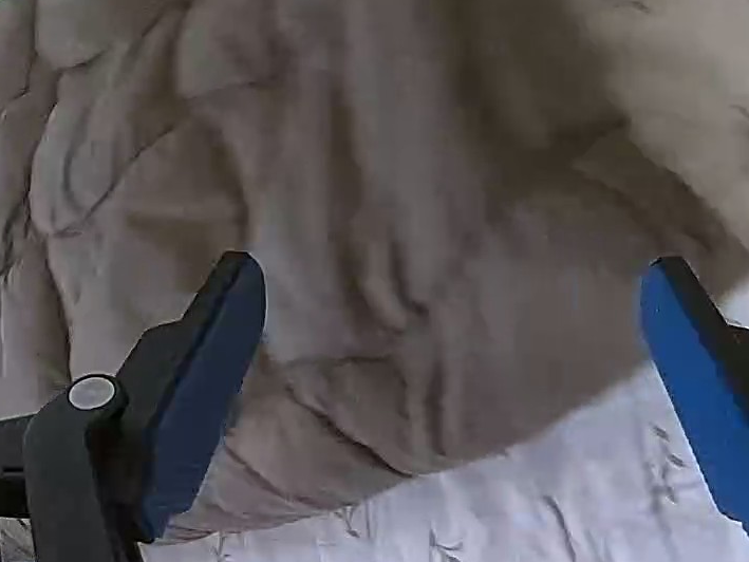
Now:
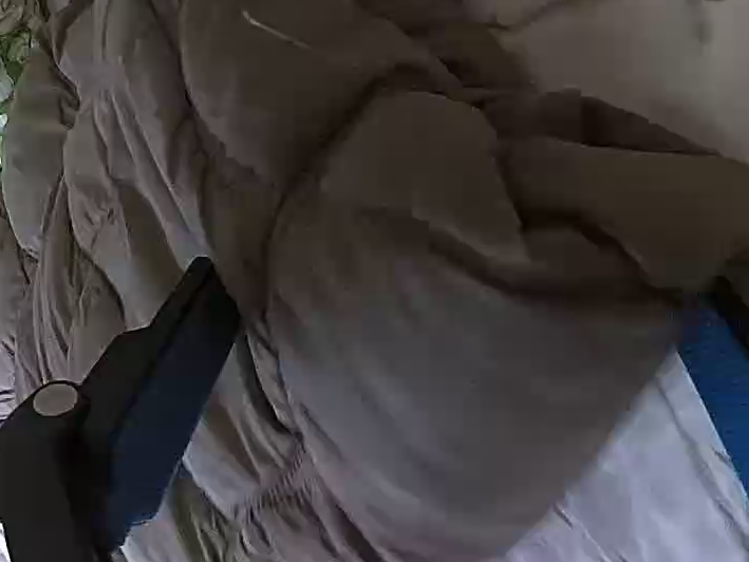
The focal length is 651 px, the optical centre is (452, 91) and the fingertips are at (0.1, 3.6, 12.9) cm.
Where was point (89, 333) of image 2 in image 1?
[169, 173]
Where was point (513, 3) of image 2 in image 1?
[634, 97]
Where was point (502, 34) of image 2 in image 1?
[615, 110]
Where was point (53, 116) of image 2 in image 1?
out of view
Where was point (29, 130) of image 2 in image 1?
out of view
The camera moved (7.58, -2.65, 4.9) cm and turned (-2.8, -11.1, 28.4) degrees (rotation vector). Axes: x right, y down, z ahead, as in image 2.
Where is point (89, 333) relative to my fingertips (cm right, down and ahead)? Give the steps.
In image 1: (169, 173)
Lens distortion: too large to triangulate
Depth by eye ≈ 16.5 cm
Right of the camera ≈ -11.0 cm
Down from the camera ≈ 7.3 cm
Offset = (right, down, depth) − fingertips = (-11.0, 7.3, 16.5) − (0.1, 3.6, 12.9) = (-11.1, 3.7, 3.6) cm
Between the fingers? no
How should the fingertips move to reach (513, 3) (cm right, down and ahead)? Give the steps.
In image 1: (634, 97)
Lens distortion: small
Without the rotation = (634, 97) rotated by (2.8, 11.1, -28.4) degrees = (746, -61)
Disparity in x = 746 − 513 = 233 px
Pixels from centre = 746 − 452 = 294 px
Depth = (focal length × move right − pixels from centre × move ahead) / disparity = (651 × 7.58 − 294 × 4.9) / 233 = (4934.58 − 1440.6) / 233 = 3493.98 / 233 = 15.0 cm
Right of the camera = (x − centre x) × depth / focal length = (513 − 452) × 15.0 / 651 = 1.4 cm
Down from the camera = (y − centre y) × depth / focal length = (3 − 91) × 15.0 / 651 = -2.0 cm
Offset = (right, down, depth) − fingertips = (1.4, -2.0, 15.0) − (0.1, 3.6, 12.9) = (1.3, -5.6, 2.1) cm
Between the fingers? no
